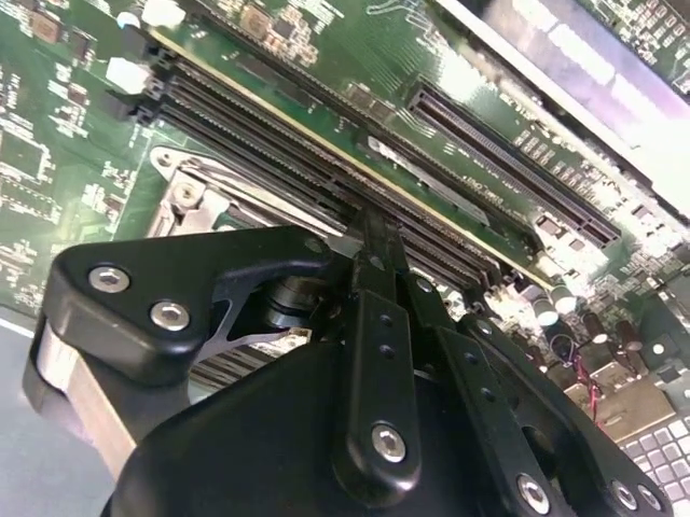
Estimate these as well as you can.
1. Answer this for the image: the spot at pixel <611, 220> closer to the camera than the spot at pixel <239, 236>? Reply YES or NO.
NO.
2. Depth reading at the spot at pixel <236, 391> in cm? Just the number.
6.8
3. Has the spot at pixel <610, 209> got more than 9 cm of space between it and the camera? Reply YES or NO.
YES.
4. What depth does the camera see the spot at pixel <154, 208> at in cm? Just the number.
16.6
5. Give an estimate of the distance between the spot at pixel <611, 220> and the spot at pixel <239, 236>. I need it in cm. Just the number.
13.7
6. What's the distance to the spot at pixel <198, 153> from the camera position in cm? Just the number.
15.1
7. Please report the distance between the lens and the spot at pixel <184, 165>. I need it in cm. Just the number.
15.2
